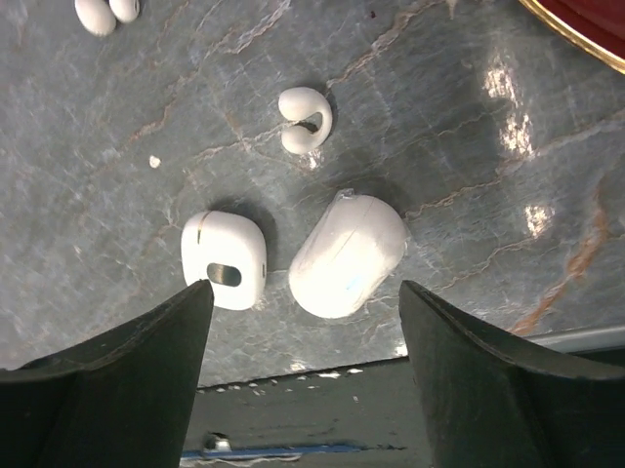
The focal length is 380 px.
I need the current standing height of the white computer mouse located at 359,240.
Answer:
Its top is 2.5 cm up.
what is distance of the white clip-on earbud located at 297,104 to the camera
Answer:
Roughly 15.7 cm.
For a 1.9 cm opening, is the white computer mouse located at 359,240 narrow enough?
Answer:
Nope
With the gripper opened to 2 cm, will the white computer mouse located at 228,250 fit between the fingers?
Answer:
Nope
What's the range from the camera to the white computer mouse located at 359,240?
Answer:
The white computer mouse located at 359,240 sits about 16.0 cm away.
